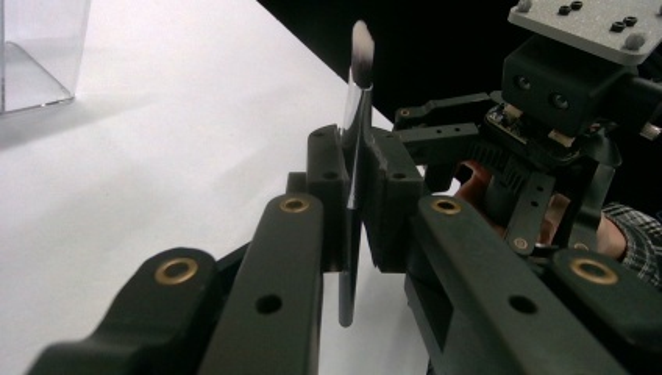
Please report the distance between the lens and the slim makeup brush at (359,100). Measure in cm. 9.4
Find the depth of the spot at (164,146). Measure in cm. 24.4
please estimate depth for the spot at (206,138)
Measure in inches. 10.7
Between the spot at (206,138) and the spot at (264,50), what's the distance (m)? 0.202
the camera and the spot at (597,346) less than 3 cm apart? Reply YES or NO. NO
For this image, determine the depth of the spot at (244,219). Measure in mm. 243
